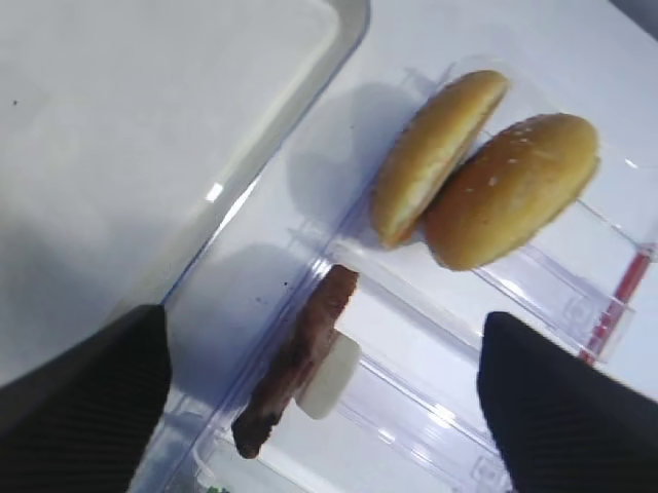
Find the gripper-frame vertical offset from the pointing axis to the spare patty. Target offset 4.8 centimeters down.
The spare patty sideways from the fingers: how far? It comes to 1.1 centimeters left.
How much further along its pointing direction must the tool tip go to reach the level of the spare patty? Approximately 5.5 centimeters.
